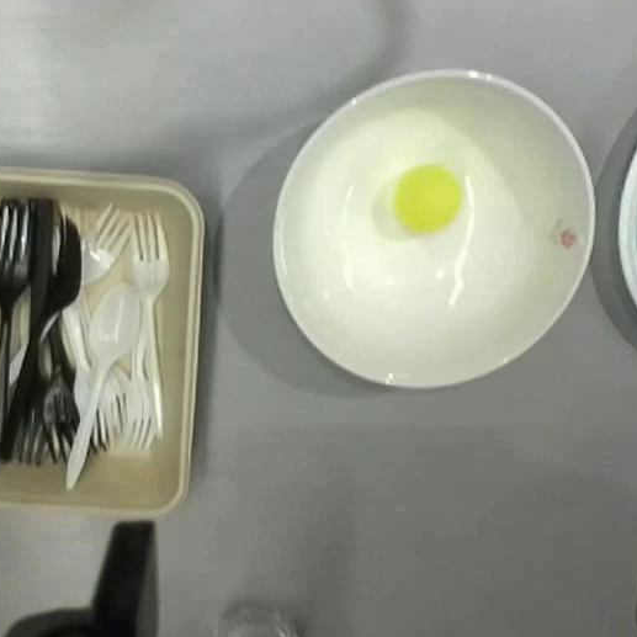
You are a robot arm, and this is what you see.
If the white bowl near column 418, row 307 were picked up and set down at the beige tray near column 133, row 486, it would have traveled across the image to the left.
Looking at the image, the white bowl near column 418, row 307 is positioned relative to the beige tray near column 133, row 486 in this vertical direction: up.
